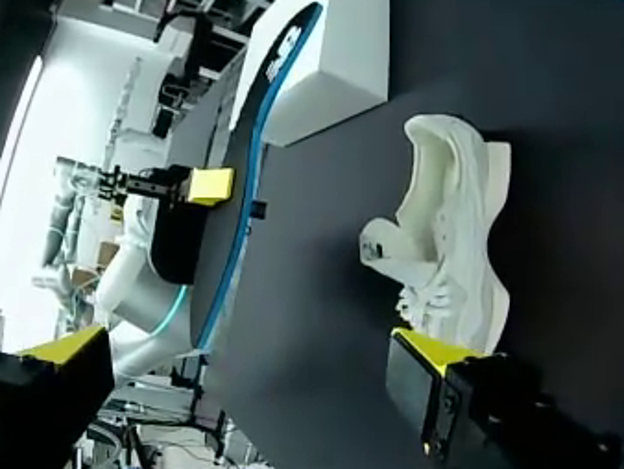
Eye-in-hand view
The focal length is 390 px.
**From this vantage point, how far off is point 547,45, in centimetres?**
It's roughly 35.6 centimetres from the lens.

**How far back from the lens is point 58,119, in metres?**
I'd say 3.906 metres.

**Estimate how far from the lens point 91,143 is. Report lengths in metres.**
Depth: 4.119 metres.

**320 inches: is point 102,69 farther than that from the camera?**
no

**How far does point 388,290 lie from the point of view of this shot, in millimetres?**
Its depth is about 534 millimetres.

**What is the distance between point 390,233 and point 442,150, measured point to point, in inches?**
~4.9 inches

